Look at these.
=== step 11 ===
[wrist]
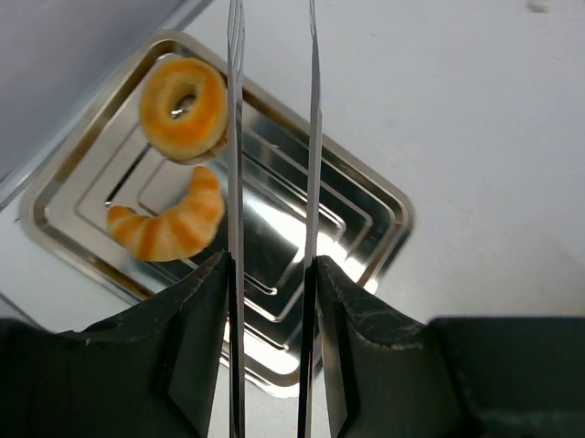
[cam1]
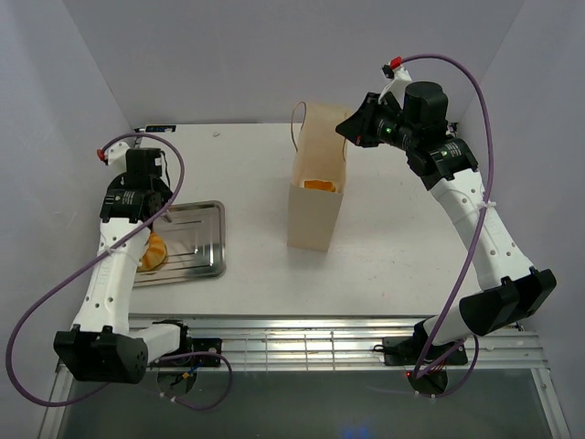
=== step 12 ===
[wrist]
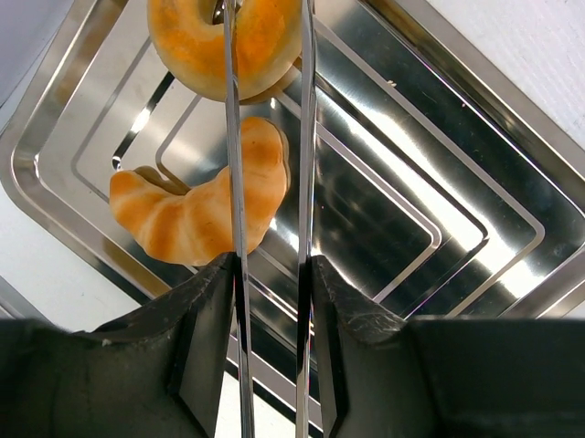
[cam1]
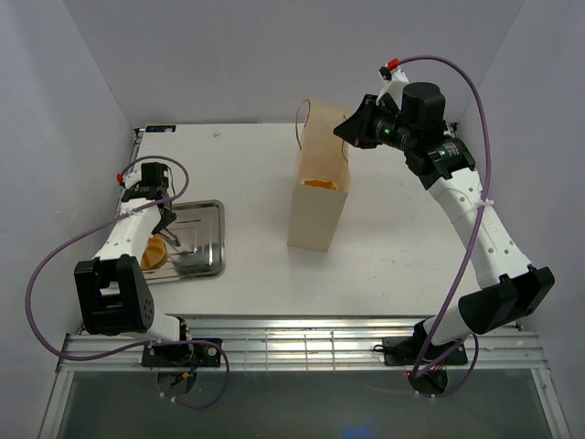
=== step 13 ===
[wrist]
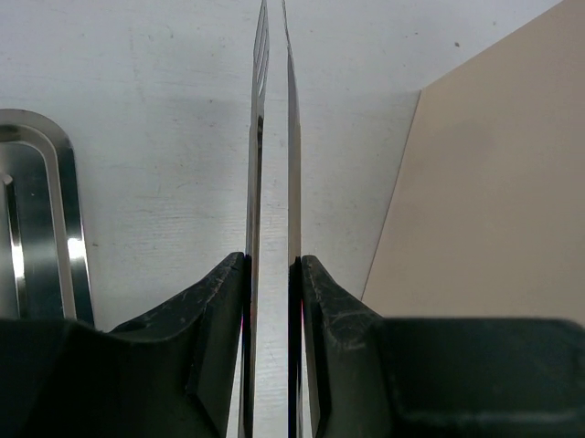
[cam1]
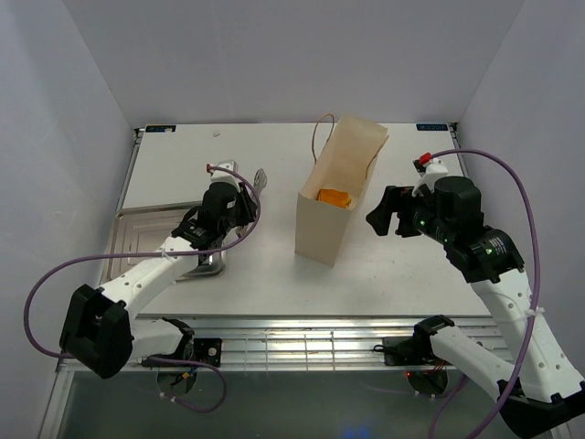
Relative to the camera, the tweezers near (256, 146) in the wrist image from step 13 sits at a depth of 12 inches.
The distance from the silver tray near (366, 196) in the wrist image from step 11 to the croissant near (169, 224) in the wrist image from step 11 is 8 inches.
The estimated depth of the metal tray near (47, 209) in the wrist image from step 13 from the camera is 10 inches.
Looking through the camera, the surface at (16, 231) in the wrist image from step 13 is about 10 inches away.
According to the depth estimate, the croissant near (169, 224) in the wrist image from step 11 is 13 inches from the camera.
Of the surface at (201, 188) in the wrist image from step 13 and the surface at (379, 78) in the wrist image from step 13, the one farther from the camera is the surface at (379, 78) in the wrist image from step 13.
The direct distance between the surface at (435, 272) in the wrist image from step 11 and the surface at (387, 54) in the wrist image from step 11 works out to 10 inches.
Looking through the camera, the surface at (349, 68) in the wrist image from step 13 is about 14 inches away.
